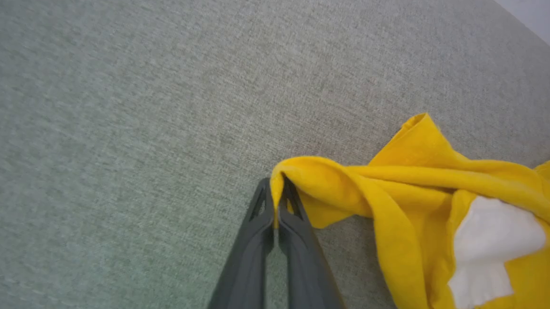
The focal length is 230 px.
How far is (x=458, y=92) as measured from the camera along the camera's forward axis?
0.478 ft

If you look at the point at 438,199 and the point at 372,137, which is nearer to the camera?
the point at 438,199

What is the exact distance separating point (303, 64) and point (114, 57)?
90mm

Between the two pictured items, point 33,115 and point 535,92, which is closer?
point 33,115

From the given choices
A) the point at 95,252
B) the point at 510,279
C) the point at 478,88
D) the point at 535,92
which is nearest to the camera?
the point at 95,252

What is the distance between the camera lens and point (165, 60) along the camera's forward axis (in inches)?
4.37

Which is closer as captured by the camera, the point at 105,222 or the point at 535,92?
the point at 105,222

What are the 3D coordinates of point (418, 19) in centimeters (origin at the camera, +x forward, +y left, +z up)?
(16.1, -10.4, 9.8)

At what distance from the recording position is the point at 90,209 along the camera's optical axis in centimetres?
9.5

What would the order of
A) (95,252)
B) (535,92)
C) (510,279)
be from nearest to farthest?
(95,252), (510,279), (535,92)

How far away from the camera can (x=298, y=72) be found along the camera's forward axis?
4.85 inches

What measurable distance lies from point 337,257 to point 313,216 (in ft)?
0.09

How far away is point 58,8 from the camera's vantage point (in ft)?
0.35

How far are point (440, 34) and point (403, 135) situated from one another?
0.350ft

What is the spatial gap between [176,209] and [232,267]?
1.96 inches

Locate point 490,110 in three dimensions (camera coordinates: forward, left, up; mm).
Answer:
(150, -147, 30)

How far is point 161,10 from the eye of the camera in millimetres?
117

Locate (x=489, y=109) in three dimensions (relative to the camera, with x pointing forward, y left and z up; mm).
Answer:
(150, -146, 31)

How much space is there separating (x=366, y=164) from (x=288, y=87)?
2.23 inches

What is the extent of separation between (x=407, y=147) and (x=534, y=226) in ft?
0.25

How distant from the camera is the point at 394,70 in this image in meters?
0.14

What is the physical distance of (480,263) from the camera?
10.4 cm

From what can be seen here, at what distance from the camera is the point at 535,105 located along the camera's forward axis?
0.17 m
